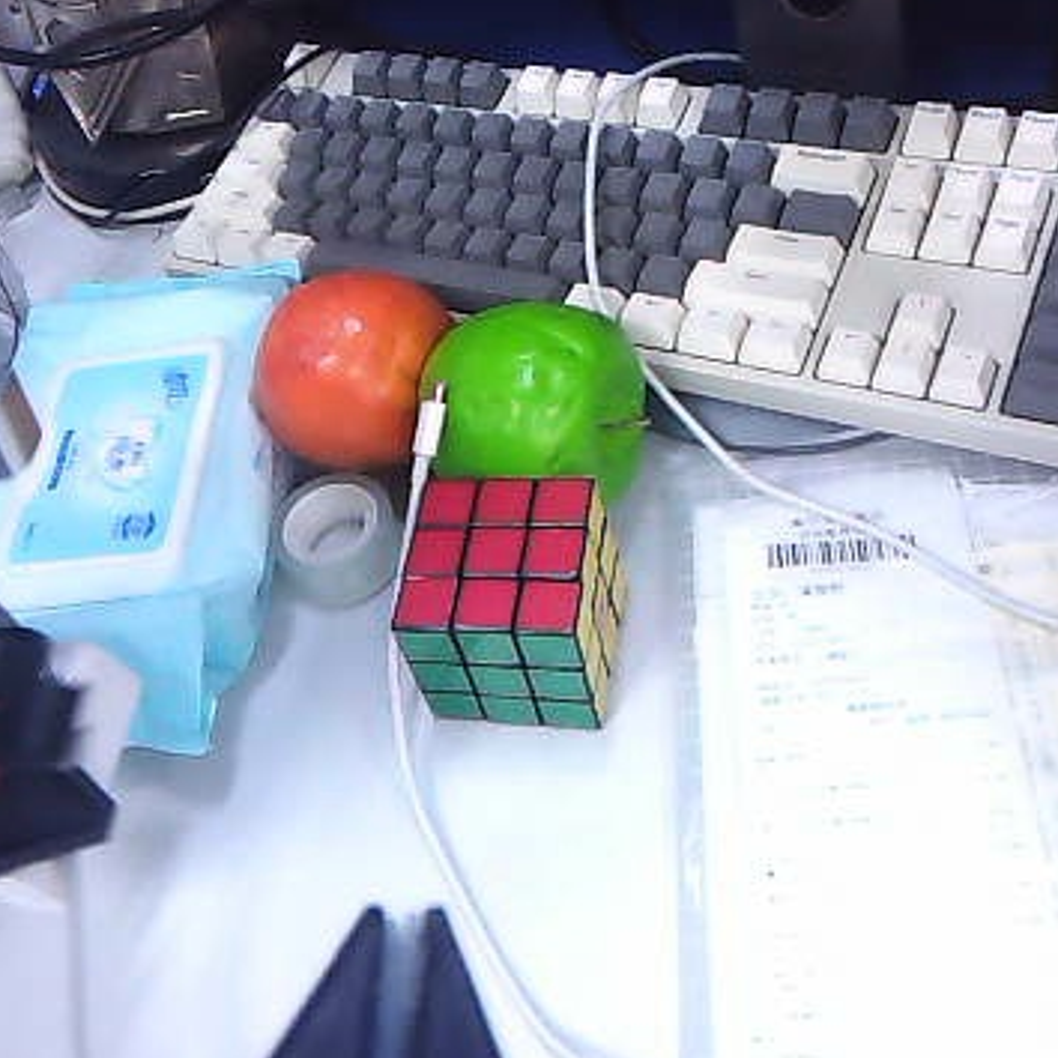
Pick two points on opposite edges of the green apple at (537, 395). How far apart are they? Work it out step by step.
Physical size ≈ 7.8 cm
Edge pixels: (424, 372), (644, 418)
Size in the image = √((644 - 424)² + (418 - 372)²) = 225 px
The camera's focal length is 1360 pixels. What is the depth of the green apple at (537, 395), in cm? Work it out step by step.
Depth = focal length · physical size / size in the image = 1360 · 7.8 / 225 = 47.1 cm
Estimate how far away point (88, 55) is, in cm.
59.7
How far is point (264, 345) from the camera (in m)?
0.502
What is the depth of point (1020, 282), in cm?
47.2
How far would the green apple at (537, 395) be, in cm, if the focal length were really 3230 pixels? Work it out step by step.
Depth = focal length · physical size / size in the image = 3230 · 7.8 / 225 = 112.0 cm
